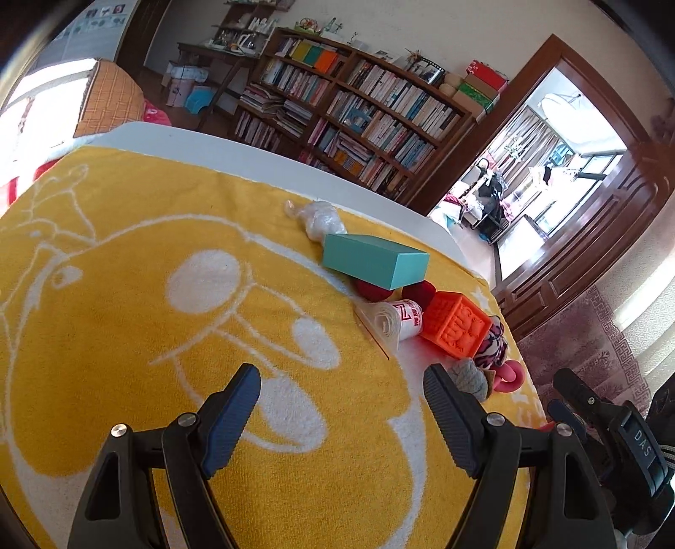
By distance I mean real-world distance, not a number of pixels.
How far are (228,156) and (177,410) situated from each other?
1.218ft

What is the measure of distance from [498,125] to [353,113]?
90.6 cm

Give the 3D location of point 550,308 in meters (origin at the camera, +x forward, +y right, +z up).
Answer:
(0.943, 0.995, -0.056)

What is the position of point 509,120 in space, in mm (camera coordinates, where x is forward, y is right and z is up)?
(1037, 1010, 1062)

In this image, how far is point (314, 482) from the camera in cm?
13.0

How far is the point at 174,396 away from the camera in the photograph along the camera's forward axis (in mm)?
123

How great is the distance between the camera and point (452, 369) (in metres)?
0.225

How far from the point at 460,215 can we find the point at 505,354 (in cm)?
337.2

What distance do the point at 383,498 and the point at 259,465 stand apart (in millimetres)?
89

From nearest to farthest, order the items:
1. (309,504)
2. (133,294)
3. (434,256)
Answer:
1. (309,504)
2. (133,294)
3. (434,256)

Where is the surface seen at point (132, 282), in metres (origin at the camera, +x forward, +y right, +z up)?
(0.147, -0.156, 0.011)

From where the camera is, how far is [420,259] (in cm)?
25.1

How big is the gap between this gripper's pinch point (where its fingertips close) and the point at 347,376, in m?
0.072

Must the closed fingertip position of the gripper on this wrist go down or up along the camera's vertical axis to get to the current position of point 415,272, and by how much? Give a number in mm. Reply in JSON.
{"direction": "up", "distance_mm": 60}

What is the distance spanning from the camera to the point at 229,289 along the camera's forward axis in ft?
0.634

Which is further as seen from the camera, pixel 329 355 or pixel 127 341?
pixel 329 355

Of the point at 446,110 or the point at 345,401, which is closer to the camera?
the point at 345,401

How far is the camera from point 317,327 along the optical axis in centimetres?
21.4

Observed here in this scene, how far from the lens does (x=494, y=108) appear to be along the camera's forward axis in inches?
39.79

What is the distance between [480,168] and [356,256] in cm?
459.8

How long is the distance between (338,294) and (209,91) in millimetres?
2900

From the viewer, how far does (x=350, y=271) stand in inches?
9.60

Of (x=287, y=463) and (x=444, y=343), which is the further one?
(x=444, y=343)

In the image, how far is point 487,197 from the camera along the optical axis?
3.765 m

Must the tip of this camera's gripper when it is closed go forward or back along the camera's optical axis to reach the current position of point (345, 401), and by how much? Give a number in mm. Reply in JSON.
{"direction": "forward", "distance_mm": 51}

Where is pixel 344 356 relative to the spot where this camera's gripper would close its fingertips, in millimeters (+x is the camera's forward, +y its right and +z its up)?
(79, 3, -14)

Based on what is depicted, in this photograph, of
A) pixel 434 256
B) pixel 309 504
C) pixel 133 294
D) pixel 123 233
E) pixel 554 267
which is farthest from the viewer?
pixel 554 267
